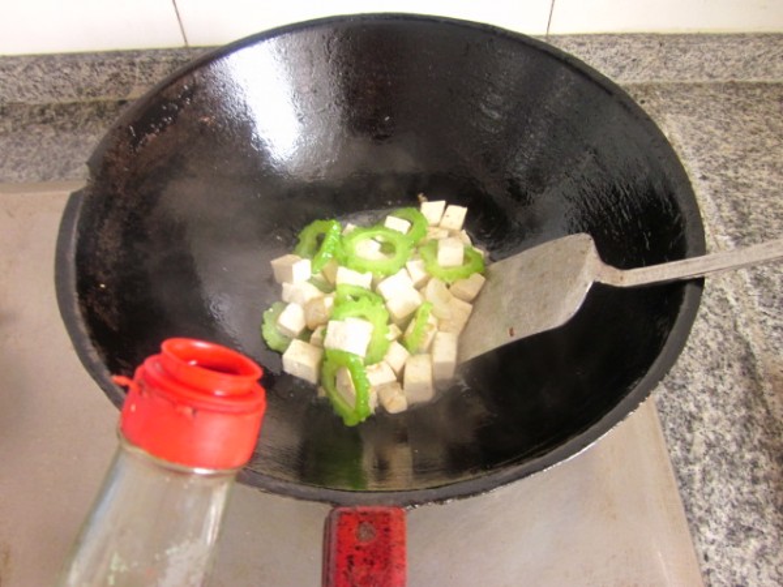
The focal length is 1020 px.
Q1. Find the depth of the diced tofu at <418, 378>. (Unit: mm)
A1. 521 millimeters

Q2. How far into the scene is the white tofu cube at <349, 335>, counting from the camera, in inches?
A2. 20.5 inches

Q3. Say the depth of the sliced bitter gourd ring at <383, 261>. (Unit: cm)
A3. 56.3 centimeters

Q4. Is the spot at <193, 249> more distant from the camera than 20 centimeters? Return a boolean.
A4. True

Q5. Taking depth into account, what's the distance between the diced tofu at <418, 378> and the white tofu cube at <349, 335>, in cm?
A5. 4.2 centimeters

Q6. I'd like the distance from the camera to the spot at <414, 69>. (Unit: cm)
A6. 54.3 centimeters

